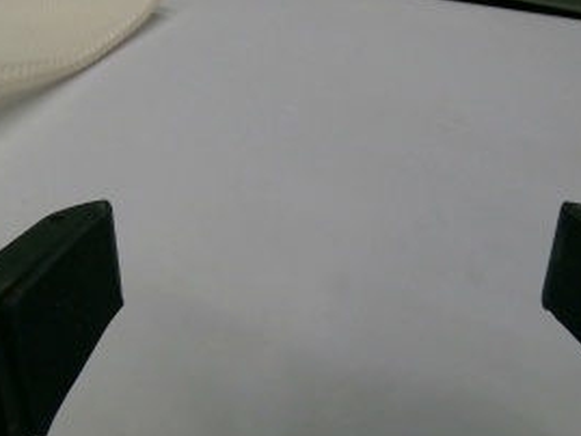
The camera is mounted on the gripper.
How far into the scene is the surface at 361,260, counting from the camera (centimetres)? 19.9 centimetres.
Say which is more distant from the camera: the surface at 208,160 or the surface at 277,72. The surface at 277,72.
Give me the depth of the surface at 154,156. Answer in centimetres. 24.0 centimetres.
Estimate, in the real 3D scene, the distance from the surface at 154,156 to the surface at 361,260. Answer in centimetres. 11.9 centimetres.
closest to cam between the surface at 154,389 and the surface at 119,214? The surface at 154,389.
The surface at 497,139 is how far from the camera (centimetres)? 25.5 centimetres.
